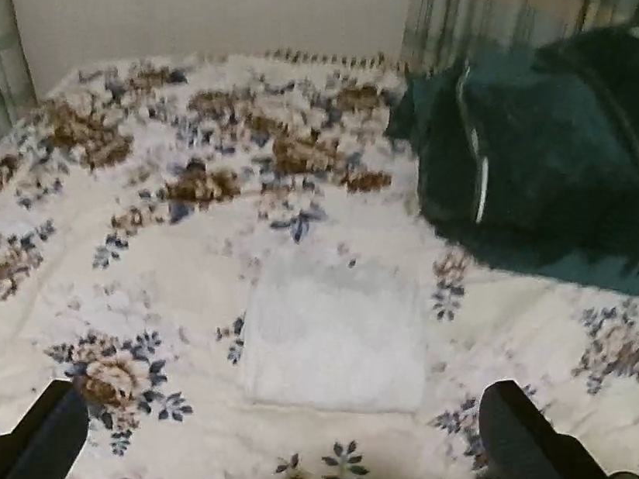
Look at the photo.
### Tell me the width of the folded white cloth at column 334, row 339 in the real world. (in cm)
26.8 cm

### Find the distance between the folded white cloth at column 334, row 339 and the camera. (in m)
0.662 m

